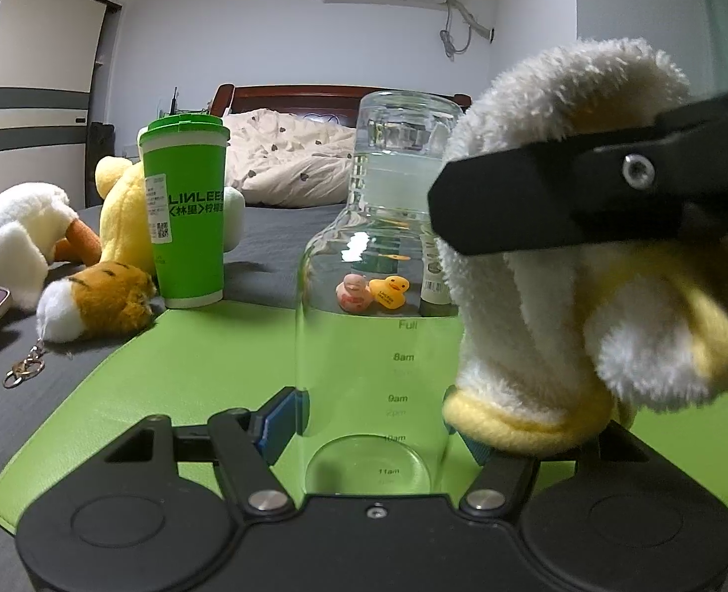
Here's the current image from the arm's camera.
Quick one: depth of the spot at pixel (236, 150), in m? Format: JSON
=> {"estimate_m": 1.053}
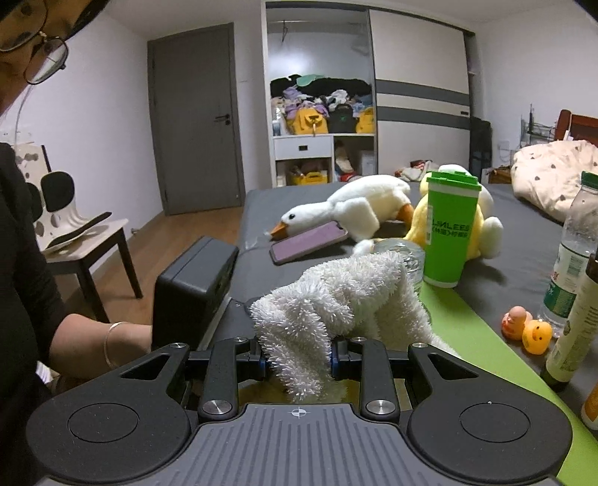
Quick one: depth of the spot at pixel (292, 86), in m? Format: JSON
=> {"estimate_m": 2.194}
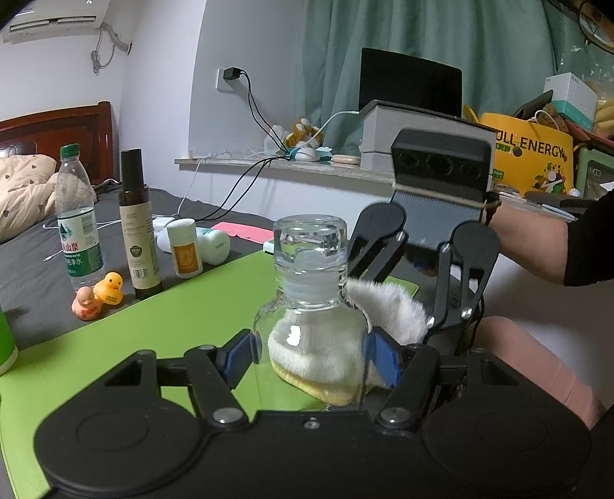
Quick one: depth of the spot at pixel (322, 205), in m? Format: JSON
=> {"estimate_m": 0.632}
